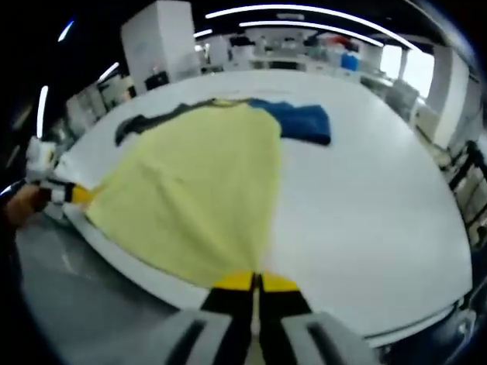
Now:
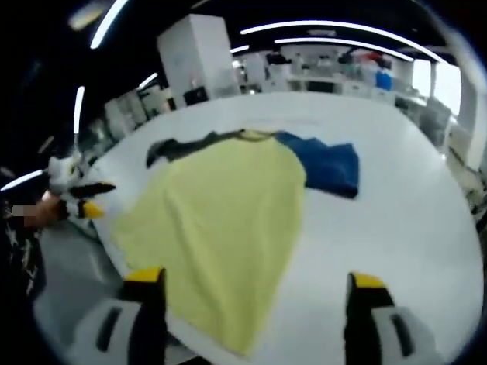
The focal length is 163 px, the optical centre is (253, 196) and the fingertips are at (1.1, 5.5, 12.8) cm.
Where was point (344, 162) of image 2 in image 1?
[314, 117]
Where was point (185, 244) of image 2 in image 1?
[169, 200]
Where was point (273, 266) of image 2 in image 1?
[260, 203]
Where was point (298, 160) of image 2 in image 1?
[271, 117]
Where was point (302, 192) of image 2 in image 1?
[278, 141]
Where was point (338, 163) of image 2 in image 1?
[308, 117]
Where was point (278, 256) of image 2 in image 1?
[265, 194]
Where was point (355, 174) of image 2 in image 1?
[325, 126]
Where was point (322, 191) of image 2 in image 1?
[296, 139]
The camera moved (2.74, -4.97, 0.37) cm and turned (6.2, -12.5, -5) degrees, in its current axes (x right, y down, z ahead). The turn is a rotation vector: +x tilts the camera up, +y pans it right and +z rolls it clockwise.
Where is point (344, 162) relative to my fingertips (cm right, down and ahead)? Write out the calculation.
In image 1: (314, 117)
Lens distortion: too large to triangulate
Estimated depth ≈ 24.9 cm
Right of the camera ≈ 16.0 cm
Down from the camera ≈ -6.1 cm
From the fingertips = (right, down, depth) - fingertips = (16.0, -6.1, 24.9) - (1.1, 5.5, 12.8) = (14.9, -11.6, 12.1) cm
Between the fingers? no
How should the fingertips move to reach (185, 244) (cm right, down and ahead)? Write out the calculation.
In image 1: (169, 200)
Lens distortion: too large to triangulate
Estimated depth ≈ 20.9 cm
Right of the camera ≈ -9.5 cm
Down from the camera ≈ 6.7 cm
From the fingertips = (right, down, depth) - fingertips = (-9.5, 6.7, 20.9) - (1.1, 5.5, 12.8) = (-10.6, 1.2, 8.1) cm
Between the fingers? no
